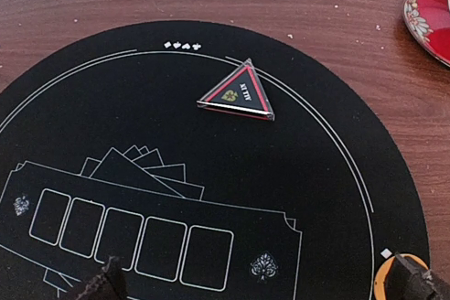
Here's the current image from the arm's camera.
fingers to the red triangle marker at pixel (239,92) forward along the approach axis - 20 cm
